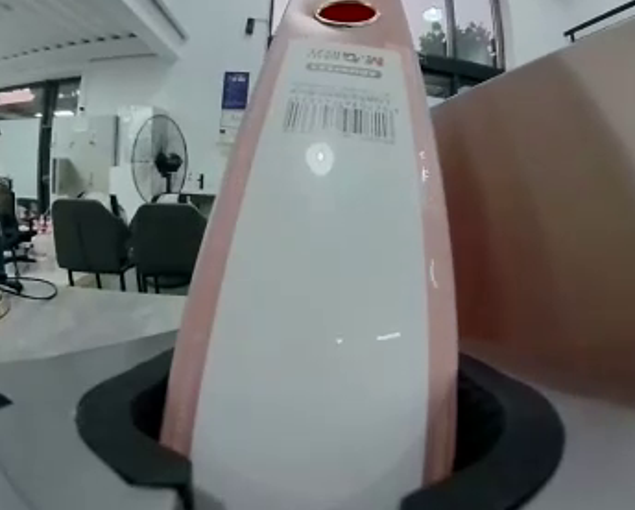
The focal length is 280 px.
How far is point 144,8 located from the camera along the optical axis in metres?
1.603

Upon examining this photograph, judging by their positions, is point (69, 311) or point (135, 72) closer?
point (69, 311)

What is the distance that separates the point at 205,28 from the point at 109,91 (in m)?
1.417

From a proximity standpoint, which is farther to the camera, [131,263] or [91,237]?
[131,263]

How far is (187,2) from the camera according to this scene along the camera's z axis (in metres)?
2.298

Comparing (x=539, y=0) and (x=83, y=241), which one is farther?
(x=539, y=0)

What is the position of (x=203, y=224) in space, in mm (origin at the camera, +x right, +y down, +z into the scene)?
(-583, -142, 1372)

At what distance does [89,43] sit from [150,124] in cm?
164.7

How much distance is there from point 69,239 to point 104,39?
3.016 m

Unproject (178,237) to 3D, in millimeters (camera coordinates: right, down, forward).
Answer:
(-706, -69, 1338)

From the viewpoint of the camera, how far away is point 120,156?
247.8 cm

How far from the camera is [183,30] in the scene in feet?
7.506

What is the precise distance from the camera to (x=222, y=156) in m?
2.880

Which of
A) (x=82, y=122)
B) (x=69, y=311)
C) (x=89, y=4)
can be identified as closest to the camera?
(x=69, y=311)

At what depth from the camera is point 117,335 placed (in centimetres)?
38.7

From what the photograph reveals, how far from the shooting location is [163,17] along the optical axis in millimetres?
1926

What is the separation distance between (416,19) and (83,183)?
470.1 cm

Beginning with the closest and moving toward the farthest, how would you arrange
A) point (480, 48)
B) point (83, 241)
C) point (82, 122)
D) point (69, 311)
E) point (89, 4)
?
point (69, 311) → point (83, 241) → point (89, 4) → point (82, 122) → point (480, 48)

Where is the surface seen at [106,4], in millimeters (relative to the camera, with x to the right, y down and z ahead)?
(-1744, -1890, 1322)

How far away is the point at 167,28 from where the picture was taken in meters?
2.060

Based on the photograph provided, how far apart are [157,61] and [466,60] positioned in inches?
164.84

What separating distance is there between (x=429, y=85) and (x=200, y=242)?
11.484 ft

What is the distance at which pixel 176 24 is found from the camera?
2143 millimetres
